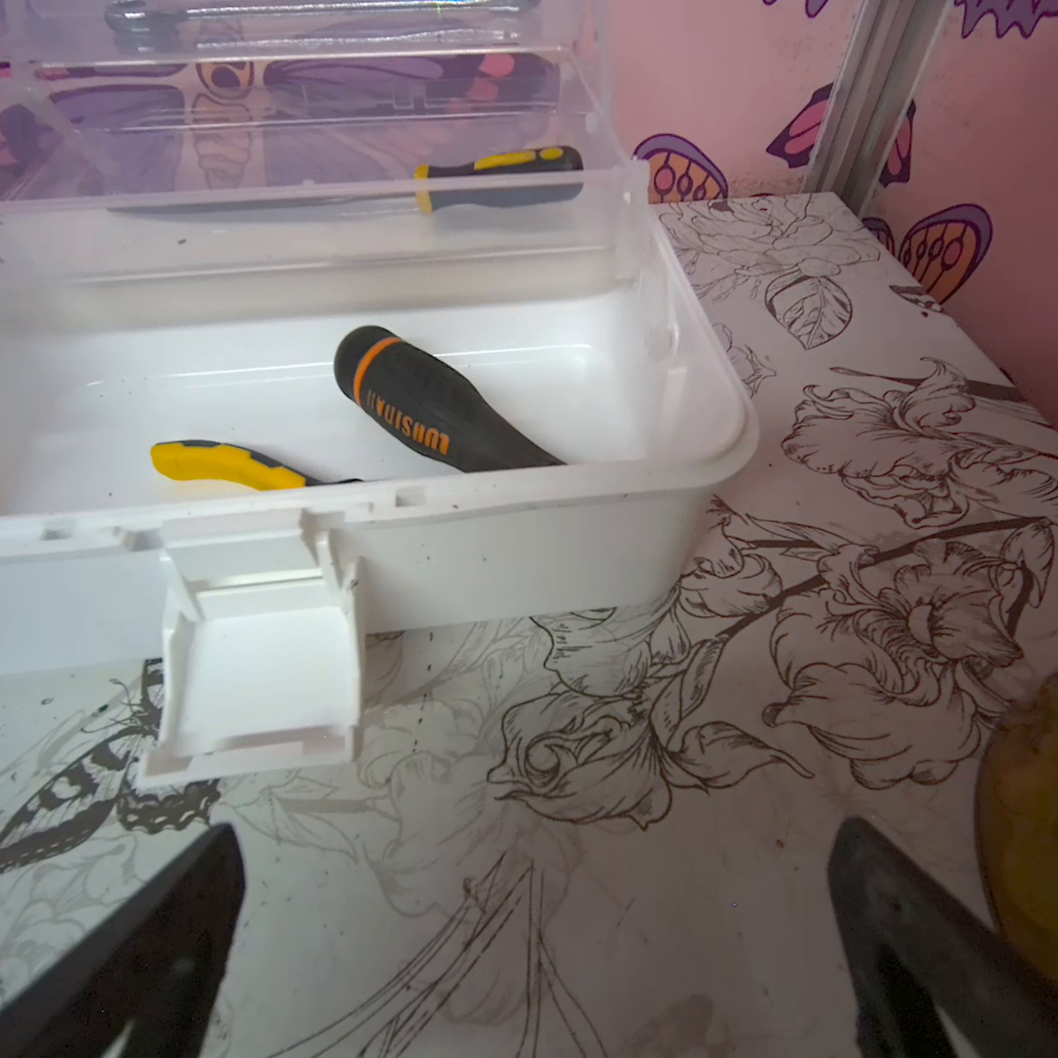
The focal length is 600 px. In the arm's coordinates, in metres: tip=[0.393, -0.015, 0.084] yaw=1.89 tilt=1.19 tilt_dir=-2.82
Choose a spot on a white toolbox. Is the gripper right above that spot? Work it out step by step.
White toolbox: pixel (527, 549)
Where the gripper would land: (540, 945)
Offset right in the image ≈ -0.004 m
Offset up in the image ≈ 0.078 m
Image right, in the arm's axes = (cos(yaw), sin(yaw)) = (cos(1.89), sin(1.89)) = (-0.314, 0.949)
Image up, in the arm's axes = (-sin(yaw), cos(yaw)) = (-0.949, -0.314)
Move = offset right × image right + offset up × image up = -0.004 × (-0.314, 0.949) + 0.078 × (-0.949, -0.314) = (-0.073, -0.028) m
Goal = tip + move = (0.393, -0.015) + (-0.073, -0.028) = (0.320, -0.043) m
Length of the move = √((-0.073)² + (-0.028)²) = 0.078 m
Lined up (within 0.02 m)? 0.078 ≥ 0.02, so no
